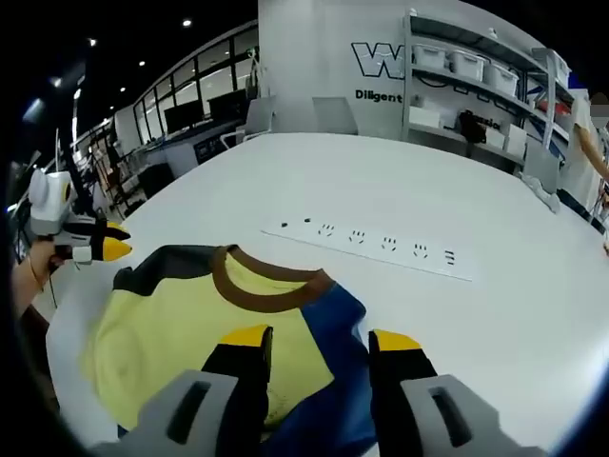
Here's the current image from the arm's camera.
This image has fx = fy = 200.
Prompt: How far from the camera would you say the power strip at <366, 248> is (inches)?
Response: Looks like 9.5 in.

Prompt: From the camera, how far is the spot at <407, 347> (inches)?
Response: Its depth is about 3.2 in.

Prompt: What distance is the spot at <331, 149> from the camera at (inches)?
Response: It's roughly 21.9 in from the lens.

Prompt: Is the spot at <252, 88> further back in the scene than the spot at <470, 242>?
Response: yes

